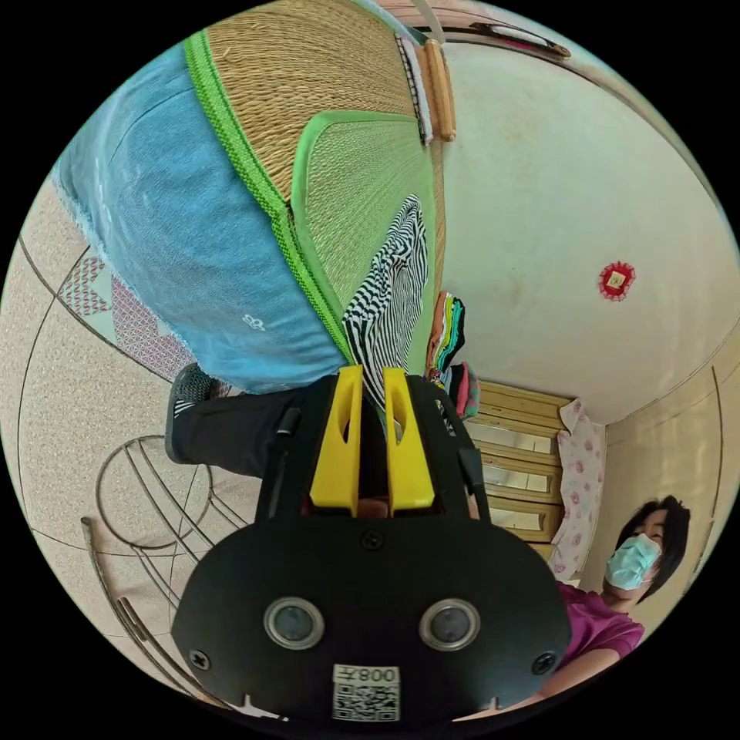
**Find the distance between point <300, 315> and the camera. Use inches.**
7.9 in

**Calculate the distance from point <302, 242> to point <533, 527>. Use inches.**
106.1 in

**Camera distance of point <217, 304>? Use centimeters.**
17.8 cm

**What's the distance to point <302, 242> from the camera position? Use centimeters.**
14.6 cm

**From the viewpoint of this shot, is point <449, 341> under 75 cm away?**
no

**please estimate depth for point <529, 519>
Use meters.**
1.537 m

